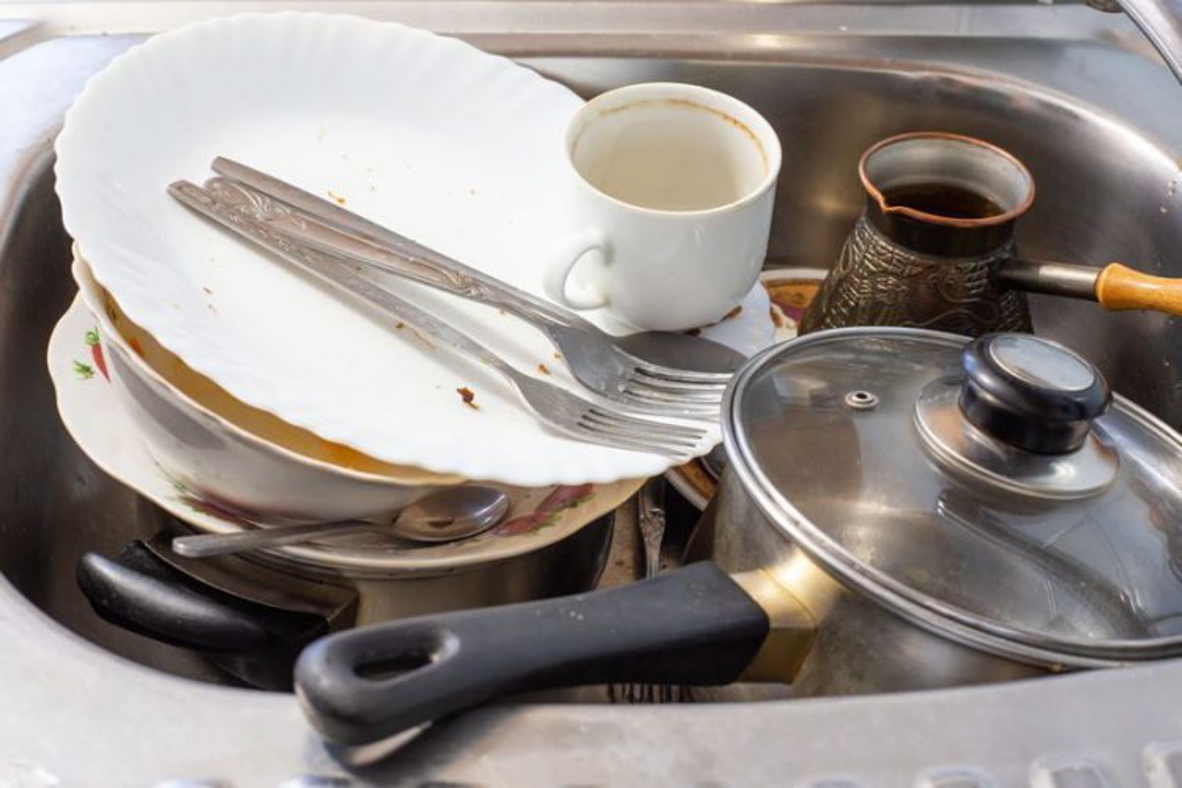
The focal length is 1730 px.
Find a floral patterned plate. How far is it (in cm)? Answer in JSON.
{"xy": [360, 550], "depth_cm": 56.0}
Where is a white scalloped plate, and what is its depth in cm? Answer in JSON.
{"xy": [385, 170], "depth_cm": 69.2}
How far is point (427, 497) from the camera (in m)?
0.564
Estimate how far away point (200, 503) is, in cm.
56.2
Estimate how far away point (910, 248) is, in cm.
62.3
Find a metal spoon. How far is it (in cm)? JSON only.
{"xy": [405, 525], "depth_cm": 56.4}
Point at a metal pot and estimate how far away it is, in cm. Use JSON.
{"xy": [309, 591], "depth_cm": 57.3}
